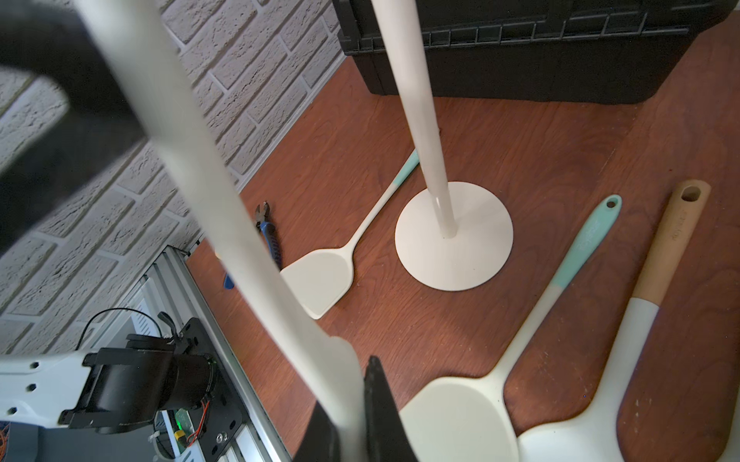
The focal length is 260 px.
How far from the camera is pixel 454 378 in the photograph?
0.858 feet

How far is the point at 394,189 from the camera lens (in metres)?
0.38

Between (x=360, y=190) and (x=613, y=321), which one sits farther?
(x=360, y=190)

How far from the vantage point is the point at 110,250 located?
0.51 meters

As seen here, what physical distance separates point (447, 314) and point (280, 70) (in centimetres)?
58.5

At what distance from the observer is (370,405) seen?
0.236ft

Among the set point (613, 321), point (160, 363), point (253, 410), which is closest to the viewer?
point (613, 321)

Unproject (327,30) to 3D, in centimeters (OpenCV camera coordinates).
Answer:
(-6.9, -43.8, 62.2)

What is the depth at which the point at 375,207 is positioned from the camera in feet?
1.24

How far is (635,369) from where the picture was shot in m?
0.22

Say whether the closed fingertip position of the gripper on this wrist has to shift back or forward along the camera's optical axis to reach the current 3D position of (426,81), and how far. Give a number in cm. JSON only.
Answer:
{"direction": "forward", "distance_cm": 6.1}

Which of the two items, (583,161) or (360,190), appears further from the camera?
(360,190)

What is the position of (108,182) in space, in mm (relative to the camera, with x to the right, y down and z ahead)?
(-442, -74, 462)

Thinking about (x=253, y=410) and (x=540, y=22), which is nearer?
(x=540, y=22)

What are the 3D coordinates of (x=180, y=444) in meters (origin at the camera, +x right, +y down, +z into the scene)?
(-0.240, 0.276, 0.352)

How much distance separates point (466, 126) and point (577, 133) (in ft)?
0.43

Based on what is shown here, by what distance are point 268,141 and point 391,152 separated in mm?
355

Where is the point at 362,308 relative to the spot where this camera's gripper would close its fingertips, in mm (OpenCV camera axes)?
(6, 48, 241)

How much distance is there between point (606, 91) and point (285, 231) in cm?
46.1

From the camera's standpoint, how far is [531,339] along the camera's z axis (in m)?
0.26

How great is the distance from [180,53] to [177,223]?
311 millimetres

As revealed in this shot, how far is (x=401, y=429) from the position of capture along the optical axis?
0.208 feet

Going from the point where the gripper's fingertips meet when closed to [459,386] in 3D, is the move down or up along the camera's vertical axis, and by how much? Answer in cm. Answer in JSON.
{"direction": "down", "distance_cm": 9.5}

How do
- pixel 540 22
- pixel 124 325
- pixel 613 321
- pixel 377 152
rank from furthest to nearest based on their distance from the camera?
pixel 124 325, pixel 377 152, pixel 540 22, pixel 613 321

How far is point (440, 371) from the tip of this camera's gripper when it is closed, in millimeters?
219

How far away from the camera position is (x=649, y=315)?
8.63 inches

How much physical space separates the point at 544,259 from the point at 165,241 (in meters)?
0.68
